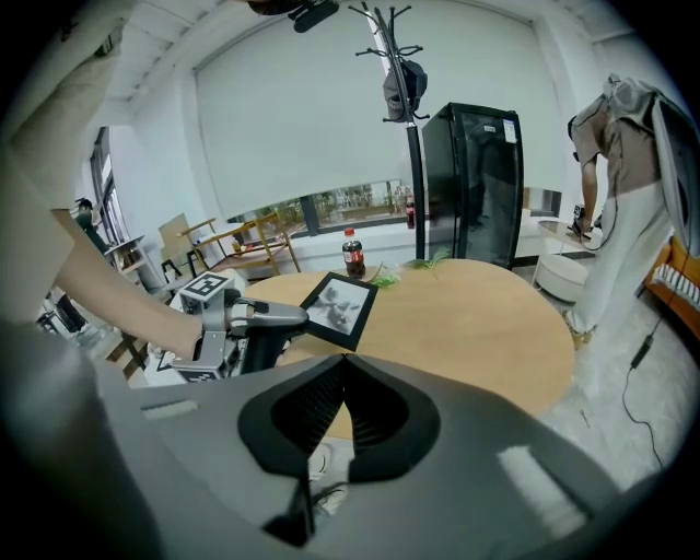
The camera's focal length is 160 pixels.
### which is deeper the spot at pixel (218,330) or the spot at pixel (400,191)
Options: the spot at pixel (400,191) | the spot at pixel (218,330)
the spot at pixel (400,191)

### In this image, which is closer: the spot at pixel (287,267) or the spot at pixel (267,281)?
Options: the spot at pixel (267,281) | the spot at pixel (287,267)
the spot at pixel (267,281)

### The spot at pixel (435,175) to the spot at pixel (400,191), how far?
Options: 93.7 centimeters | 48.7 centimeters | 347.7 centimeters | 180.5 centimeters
48.7 centimeters

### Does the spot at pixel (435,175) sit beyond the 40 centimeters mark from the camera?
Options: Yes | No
Yes

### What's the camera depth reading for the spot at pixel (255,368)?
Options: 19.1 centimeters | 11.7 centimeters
19.1 centimeters

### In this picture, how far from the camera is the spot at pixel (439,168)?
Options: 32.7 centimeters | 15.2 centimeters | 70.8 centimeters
70.8 centimeters

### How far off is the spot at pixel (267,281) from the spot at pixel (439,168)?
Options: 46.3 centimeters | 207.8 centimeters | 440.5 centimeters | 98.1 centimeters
98.1 centimeters

